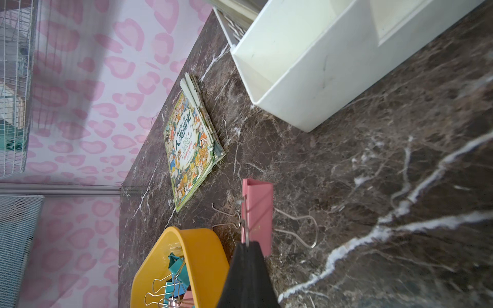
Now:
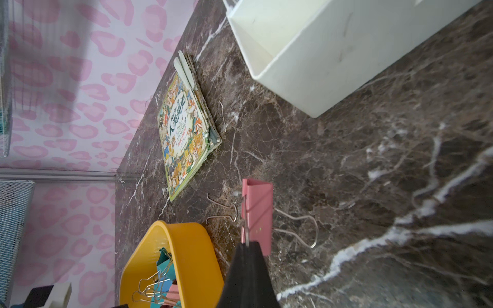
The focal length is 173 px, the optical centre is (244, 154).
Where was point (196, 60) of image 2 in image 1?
[201, 81]
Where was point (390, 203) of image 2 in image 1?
[373, 205]
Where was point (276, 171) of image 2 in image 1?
[275, 180]
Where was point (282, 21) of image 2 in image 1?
[276, 54]
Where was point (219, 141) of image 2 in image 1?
[222, 154]
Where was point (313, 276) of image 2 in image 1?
[311, 275]
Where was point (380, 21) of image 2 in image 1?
[351, 59]
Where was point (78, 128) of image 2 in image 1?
[88, 144]
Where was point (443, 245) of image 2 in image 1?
[417, 239]
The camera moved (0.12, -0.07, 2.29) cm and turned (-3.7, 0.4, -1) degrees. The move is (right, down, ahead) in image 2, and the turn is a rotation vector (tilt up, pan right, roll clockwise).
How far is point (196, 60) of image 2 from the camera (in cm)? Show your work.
Same point in image 1: (201, 81)
Lens distortion: small, but non-square pixels can throw off triangulation
Depth by eye ≈ 34.9 cm
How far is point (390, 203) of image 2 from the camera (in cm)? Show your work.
Same point in image 1: (373, 205)
Lens distortion: small
Without the rotation = (373, 205) rotated by (3.7, -0.4, 1) degrees = (368, 195)
Parallax in x = 368 - 390 = -22 px
Pixels from centre = 368 - 244 = 124 px
Depth = (focal length × move right - pixels from centre × move ahead) / parallax = (173 × 0.12 - 124 × 2.29) / (-22) = (20.76 - 283.96) / (-22) = -263.2 / (-22) = 12.0 cm
